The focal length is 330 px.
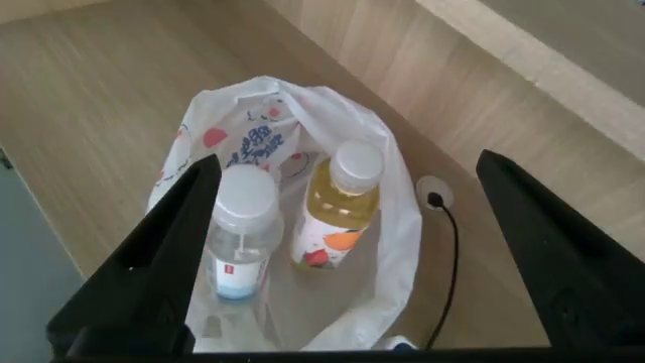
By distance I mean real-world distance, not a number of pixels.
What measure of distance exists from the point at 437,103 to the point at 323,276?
0.300 m

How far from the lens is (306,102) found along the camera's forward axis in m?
0.365

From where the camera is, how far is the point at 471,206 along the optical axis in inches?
18.58

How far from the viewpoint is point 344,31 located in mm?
534

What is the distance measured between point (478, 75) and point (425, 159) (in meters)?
0.138

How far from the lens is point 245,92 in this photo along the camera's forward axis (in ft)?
1.157

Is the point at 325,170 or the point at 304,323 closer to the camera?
the point at 325,170

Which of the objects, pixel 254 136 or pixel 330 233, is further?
pixel 254 136

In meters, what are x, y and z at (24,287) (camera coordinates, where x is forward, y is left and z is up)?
(0.886, 0.803, -0.295)

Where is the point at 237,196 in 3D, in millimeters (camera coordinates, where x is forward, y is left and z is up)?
(189, 48, -10)

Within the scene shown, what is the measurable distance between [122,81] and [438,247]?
0.492 m

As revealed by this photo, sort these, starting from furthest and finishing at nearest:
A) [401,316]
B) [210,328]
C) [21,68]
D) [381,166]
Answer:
[21,68] > [401,316] > [210,328] > [381,166]

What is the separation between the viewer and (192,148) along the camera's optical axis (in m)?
0.317

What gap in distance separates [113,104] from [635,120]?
1.762ft

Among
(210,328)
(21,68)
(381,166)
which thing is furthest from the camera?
(21,68)

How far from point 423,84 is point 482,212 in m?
0.203

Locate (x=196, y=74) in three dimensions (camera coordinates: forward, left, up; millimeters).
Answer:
(502, 191, 161)

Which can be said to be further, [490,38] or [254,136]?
[254,136]

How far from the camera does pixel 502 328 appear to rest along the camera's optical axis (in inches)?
14.95

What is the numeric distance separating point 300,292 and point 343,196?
5.74 inches

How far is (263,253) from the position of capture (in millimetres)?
218

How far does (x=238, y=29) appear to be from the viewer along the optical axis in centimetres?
57.9

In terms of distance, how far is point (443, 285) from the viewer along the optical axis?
1.295 feet
